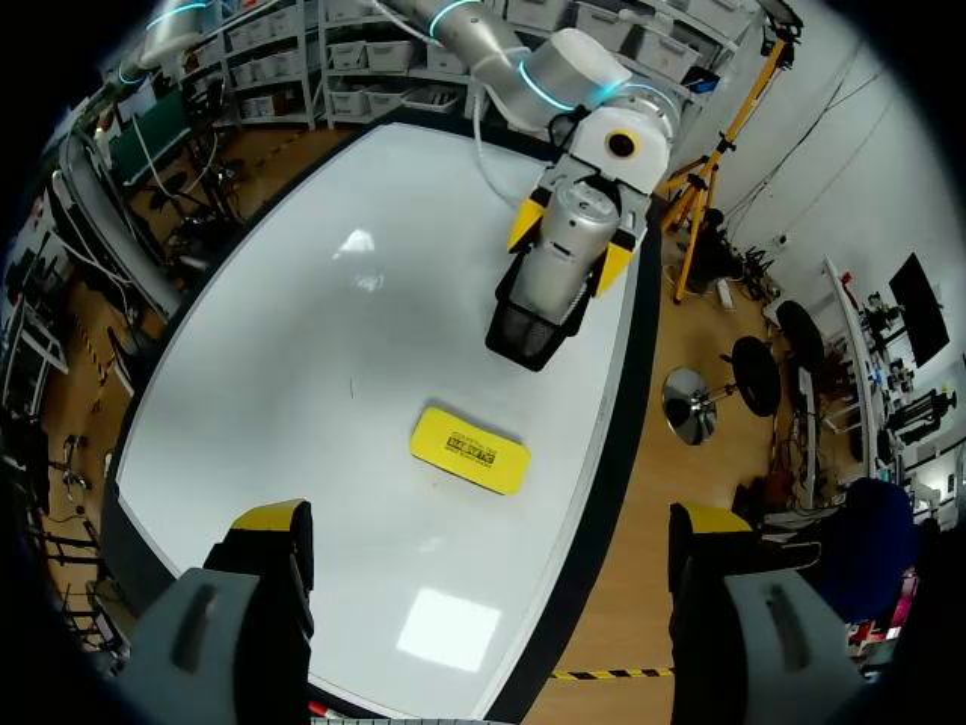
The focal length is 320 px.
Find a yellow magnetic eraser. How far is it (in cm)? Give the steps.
Pixel: (474, 453)
Opposite edges: (415, 428), (523, 475)
Apparent span = sqrt((523 - 415)^2 + (475 - 428)^2) = 118 px
Physical span: about 10.9 cm
Depth = focal length * physical span / apparent span = 320 * 10.9 / 118 = 29.6 cm
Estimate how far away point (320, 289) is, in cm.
35.1
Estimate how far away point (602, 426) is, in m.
0.343
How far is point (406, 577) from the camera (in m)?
0.253
